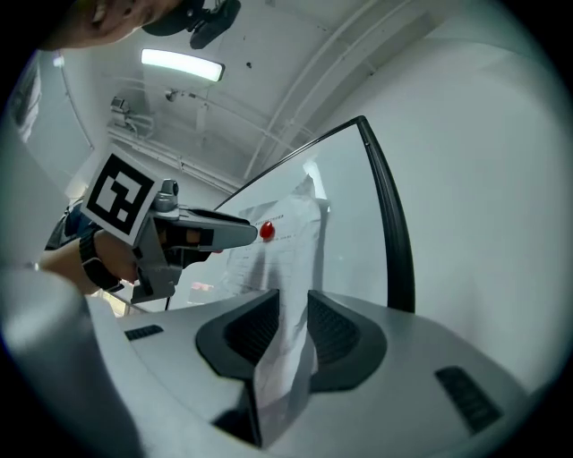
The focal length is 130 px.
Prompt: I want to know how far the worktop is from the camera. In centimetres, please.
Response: Can't see any worktop

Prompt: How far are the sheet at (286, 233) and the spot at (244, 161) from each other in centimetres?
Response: 320 cm

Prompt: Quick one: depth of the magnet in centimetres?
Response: 22 cm

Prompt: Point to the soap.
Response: No soap in view

